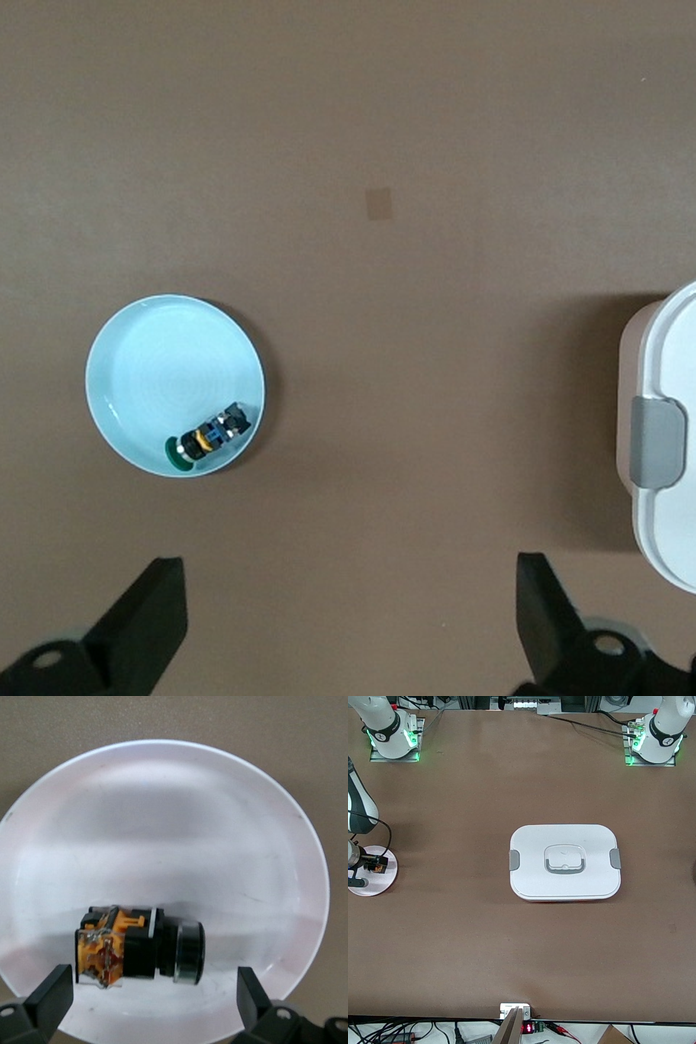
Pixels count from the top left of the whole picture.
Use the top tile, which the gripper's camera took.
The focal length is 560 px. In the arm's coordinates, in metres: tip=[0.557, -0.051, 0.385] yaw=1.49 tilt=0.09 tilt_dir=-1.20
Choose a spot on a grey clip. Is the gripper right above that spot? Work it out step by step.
Grey clip: pixel (657, 439)
Where the gripper would land: (414, 366)
Gap right in the picture ≈ 0.175 m
Gap up in the picture ≈ -0.029 m
Picture right, in the arm's axes = (cos(yaw), sin(yaw)) = (cos(1.49), sin(1.49)) = (0.081, 0.997)
Picture up, in the arm's axes = (-sin(yaw), cos(yaw)) = (-0.997, 0.081)
Move = gap right × picture right + gap up × picture up = 0.175 × (0.081, 0.997) + (-0.029) × (-0.997, 0.081) = (0.043, 0.172) m
Target = tip + move = (0.557, -0.051) + (0.043, 0.172) = (0.600, 0.121) m
Length of the move = √(0.043² + 0.172²) = 0.177 m
Lined up (within 0.02 m)? 0.177 ≥ 0.02, so no
